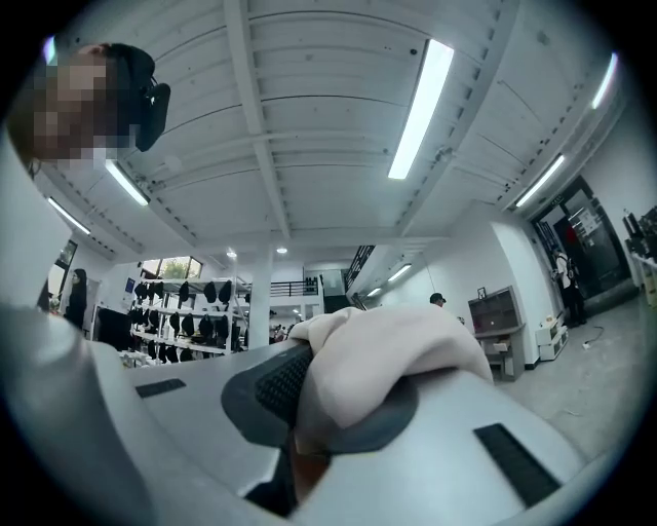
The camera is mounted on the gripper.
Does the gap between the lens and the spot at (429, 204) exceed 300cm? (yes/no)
No

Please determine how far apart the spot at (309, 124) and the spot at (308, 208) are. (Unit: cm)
Straight line: 117.1cm.

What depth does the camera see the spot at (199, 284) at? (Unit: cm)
Maybe 181.5cm.

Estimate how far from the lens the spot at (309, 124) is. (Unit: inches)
That's 45.9in.

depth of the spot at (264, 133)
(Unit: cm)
Roughly 112.2cm.

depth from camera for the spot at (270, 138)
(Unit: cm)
The depth is 105.7cm.

